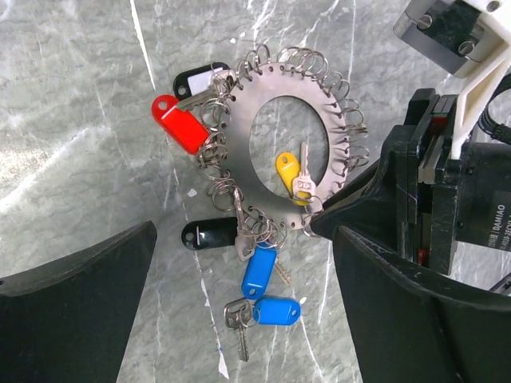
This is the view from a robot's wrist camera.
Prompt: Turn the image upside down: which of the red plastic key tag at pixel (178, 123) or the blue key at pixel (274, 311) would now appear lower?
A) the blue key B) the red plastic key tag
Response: B

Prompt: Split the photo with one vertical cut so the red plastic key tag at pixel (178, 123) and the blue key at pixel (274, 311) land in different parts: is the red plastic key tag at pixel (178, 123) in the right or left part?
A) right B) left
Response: B

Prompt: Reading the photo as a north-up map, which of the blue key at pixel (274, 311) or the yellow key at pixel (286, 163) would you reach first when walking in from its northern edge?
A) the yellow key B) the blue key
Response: A

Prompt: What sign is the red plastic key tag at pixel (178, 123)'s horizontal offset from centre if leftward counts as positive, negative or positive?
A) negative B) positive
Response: B

